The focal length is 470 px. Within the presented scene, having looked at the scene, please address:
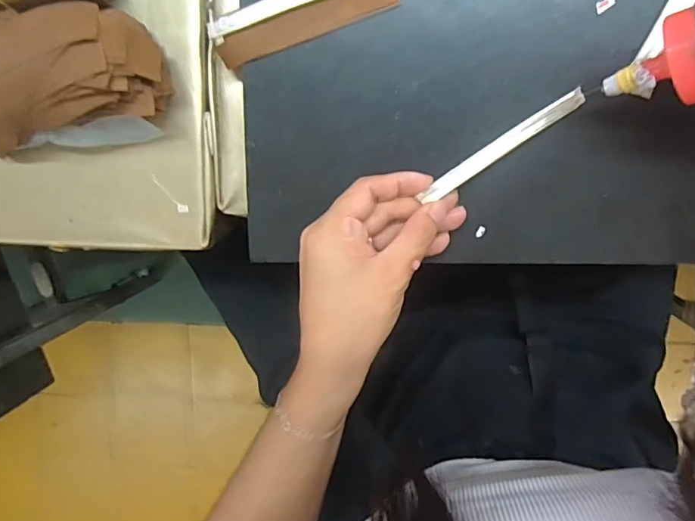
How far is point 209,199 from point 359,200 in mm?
133

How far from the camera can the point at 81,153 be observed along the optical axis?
1.123ft

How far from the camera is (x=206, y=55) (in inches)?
12.74

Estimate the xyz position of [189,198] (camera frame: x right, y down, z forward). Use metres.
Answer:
(-0.111, -0.046, 0.345)

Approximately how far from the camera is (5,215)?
365 millimetres

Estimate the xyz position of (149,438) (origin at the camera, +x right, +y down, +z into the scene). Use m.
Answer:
(-0.523, 0.471, 1.372)

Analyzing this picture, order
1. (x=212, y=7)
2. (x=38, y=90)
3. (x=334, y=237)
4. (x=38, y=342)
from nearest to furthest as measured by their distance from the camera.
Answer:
(x=334, y=237)
(x=38, y=90)
(x=212, y=7)
(x=38, y=342)

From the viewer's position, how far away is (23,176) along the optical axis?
35.3cm

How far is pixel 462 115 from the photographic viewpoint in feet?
0.94

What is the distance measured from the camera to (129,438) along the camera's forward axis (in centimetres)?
136.0

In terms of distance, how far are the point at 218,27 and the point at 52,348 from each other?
1138 mm

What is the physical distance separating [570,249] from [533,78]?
114mm

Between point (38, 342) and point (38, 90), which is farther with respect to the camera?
point (38, 342)

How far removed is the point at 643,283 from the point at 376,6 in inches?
16.00

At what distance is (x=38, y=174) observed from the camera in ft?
1.15

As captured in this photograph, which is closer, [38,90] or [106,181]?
[38,90]

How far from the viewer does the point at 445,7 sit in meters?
0.27

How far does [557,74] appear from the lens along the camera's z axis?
0.888ft

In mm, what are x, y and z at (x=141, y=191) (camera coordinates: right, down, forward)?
(-145, -51, 348)

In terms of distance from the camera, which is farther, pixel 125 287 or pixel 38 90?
pixel 125 287

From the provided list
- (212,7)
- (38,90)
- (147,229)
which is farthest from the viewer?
(147,229)

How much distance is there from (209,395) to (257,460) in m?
1.03

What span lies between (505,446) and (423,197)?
205 millimetres
